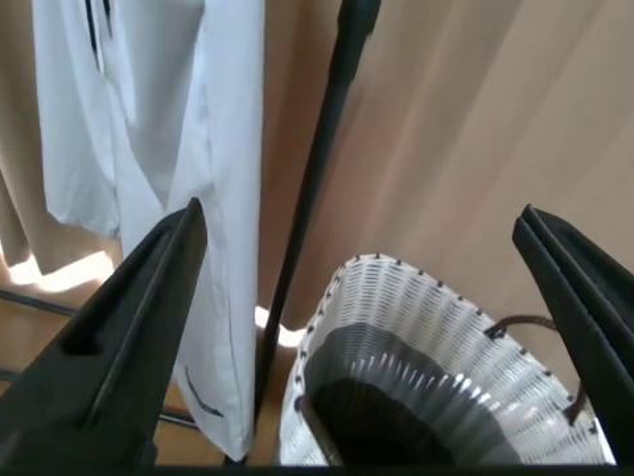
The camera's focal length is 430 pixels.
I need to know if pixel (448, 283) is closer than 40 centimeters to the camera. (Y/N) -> N
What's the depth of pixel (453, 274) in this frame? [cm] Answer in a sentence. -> The distance from the camera to pixel (453, 274) is 67.6 centimeters.
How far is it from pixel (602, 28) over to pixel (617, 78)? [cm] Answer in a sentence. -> Measured in 3D, the distance from pixel (602, 28) to pixel (617, 78) is 7.0 centimeters.
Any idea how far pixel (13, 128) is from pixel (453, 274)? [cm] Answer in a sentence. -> Measured point to point, pixel (13, 128) and pixel (453, 274) are 71.5 centimeters apart.
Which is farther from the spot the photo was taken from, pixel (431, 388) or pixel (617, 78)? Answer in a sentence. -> Given pixel (431, 388) and pixel (617, 78), the farther one from the lens is pixel (431, 388).
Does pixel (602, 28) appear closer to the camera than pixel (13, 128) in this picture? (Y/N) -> Y
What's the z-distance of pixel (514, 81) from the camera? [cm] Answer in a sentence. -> From the lens, pixel (514, 81) is about 56.8 centimeters away.
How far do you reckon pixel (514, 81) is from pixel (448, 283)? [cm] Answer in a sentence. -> The actual distance between pixel (514, 81) and pixel (448, 283) is close to 31.7 centimeters.
